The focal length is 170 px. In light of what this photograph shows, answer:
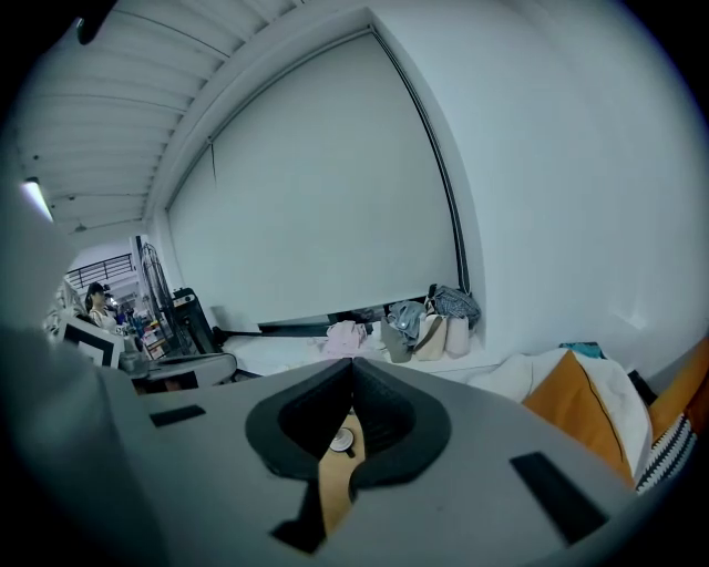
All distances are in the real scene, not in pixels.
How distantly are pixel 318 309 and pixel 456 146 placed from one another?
3.706ft

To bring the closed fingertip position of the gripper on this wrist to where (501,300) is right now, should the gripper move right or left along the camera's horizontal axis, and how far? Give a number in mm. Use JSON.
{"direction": "right", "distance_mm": 600}

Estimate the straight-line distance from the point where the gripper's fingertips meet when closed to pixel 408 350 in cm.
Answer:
75.9

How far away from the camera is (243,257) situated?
1169 millimetres

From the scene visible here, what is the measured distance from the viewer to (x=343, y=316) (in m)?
1.20

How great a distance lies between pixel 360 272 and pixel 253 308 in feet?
3.35

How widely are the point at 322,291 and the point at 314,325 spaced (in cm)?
44.1

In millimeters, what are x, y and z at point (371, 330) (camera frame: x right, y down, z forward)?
(100, 327, 1108)

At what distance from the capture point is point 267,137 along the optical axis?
831 mm

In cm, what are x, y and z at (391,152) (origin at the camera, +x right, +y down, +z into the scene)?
(17.5, -65.9, 71.2)

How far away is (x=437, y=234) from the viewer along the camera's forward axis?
78.6cm

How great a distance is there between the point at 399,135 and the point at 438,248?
0.62 metres

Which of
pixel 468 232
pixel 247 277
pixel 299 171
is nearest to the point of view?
pixel 468 232

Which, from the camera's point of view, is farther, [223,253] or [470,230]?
[223,253]

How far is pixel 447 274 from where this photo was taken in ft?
2.72

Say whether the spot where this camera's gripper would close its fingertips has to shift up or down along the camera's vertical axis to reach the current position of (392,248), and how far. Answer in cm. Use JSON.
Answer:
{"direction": "up", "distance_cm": 23.3}

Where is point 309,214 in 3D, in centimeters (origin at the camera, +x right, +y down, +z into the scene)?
(-27.7, -40.0, 92.0)

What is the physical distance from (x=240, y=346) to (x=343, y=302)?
1245mm

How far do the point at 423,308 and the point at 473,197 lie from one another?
1.708ft

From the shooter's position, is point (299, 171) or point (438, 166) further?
point (299, 171)

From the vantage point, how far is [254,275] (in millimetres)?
1181

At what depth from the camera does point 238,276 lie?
1.24m

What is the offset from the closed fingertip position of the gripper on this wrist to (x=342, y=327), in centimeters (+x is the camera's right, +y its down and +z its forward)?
(-8.7, 24.5, 98.0)

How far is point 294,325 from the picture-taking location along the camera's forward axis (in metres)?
1.43

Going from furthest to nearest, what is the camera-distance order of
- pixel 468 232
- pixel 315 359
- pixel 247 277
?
pixel 247 277 → pixel 315 359 → pixel 468 232

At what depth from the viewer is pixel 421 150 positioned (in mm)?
672

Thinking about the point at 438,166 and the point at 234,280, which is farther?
the point at 234,280
